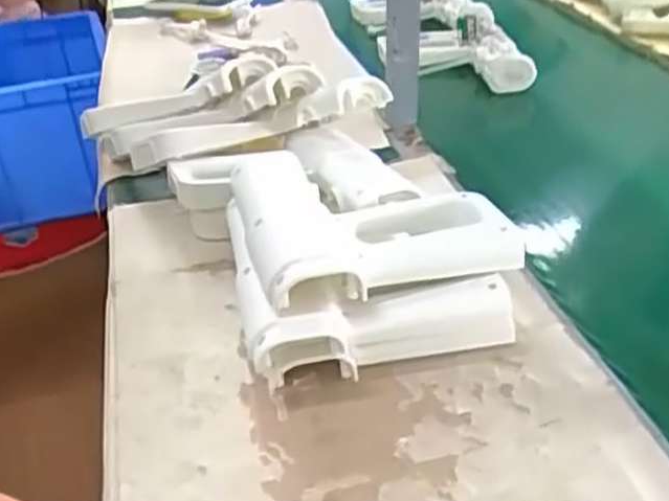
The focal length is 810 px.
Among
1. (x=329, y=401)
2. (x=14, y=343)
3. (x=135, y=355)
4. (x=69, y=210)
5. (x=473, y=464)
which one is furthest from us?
(x=69, y=210)

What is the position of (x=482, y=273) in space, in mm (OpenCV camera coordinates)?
(104, 16, 563)

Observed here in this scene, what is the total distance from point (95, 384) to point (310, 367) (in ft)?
2.50

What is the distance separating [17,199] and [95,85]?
0.740ft

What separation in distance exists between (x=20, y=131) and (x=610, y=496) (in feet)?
3.54

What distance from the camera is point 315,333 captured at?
1.731 feet

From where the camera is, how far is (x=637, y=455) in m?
0.49

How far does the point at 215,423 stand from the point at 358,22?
909 mm

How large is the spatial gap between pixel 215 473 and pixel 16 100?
0.91 meters

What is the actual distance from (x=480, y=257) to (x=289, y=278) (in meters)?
0.14

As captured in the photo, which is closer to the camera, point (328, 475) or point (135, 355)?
point (328, 475)

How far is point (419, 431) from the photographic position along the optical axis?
524 millimetres

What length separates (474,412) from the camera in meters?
0.53

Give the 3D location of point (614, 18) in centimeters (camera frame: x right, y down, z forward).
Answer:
(43.8, -36.4, 124.1)

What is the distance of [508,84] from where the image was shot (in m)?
1.03

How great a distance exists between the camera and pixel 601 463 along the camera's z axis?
1.602 ft

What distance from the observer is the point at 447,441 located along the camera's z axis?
51.2 cm

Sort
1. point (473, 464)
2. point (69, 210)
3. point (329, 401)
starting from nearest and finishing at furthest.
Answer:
point (473, 464), point (329, 401), point (69, 210)

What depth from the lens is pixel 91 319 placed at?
1145 millimetres

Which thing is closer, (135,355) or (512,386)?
(512,386)

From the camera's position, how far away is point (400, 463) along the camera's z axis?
1.654 feet

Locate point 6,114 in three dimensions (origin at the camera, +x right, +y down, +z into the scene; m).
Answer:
(-0.500, -0.208, 1.248)

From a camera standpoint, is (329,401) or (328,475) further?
(329,401)
